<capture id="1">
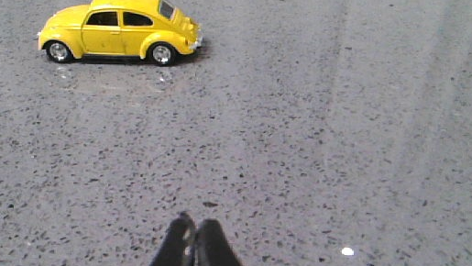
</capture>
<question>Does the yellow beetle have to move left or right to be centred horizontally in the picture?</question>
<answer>Right</answer>
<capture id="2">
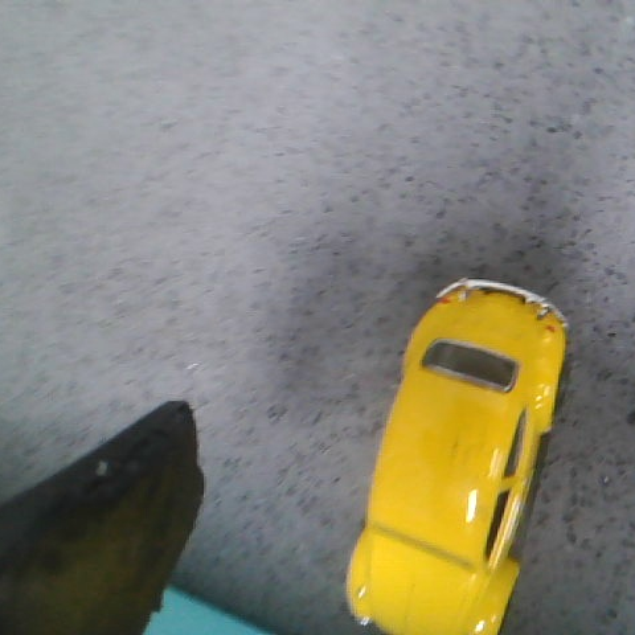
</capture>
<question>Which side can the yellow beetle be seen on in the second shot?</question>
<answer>Right</answer>
